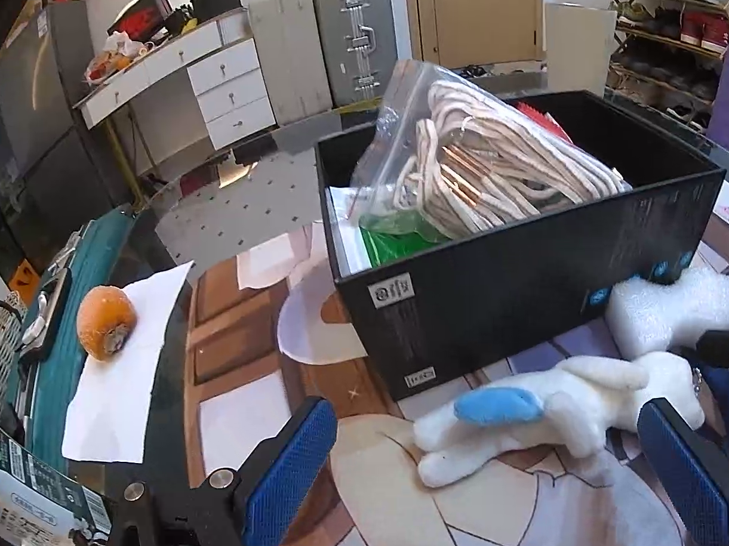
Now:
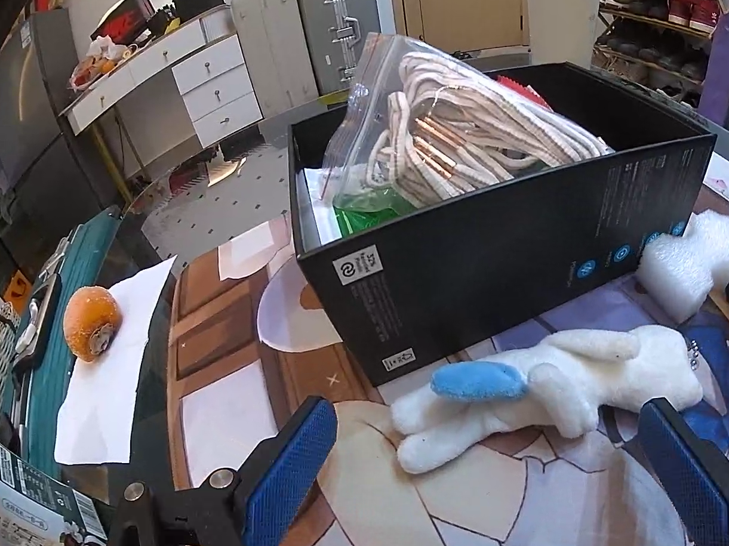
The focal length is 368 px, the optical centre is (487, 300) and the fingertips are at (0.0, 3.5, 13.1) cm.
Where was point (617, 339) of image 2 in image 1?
[628, 371]
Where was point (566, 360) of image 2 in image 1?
[578, 385]
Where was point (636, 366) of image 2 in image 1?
[645, 394]
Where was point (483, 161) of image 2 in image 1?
[507, 191]
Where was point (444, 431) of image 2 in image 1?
[463, 448]
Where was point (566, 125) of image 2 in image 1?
[586, 159]
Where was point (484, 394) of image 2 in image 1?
[503, 419]
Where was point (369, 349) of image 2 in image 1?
[393, 368]
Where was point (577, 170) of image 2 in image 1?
[596, 207]
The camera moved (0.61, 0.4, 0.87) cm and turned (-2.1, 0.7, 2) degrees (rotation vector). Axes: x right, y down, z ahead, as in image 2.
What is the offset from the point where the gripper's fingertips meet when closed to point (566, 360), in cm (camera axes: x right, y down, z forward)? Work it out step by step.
In image 1: (578, 385)
Lens distortion: small
Corrected for the turn = (578, 385) rotated by (2.1, -0.7, -2) degrees = (575, 368)
Disparity in x = 575 − 566 = 9 px, too small to triangulate
Depth by eye ≈ 12.5 cm
Right of the camera = (x − centre x) × depth / focal length = (566 − 487) × 12.5 / 368 = 2.7 cm
Down from the camera = (y − centre y) × depth / focal length = (360 − 300) × 12.5 / 368 = 2.0 cm
From the fingertips = (right, down, depth) − fingertips = (2.7, 2.0, 12.5) − (0.0, 3.5, 13.1) = (2.7, -1.5, -0.6) cm
Between the fingers? maybe
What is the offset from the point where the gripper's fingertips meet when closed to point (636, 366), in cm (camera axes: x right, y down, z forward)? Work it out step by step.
In image 1: (645, 394)
Lens distortion: too large to triangulate
Depth by eye ≈ 12.1 cm
Right of the camera ≈ 5.3 cm
Down from the camera ≈ 2.3 cm
From the fingertips = (right, down, depth) − fingertips = (5.3, 2.3, 12.1) − (0.0, 3.5, 13.1) = (5.3, -1.2, -1.0) cm
Between the fingers? no
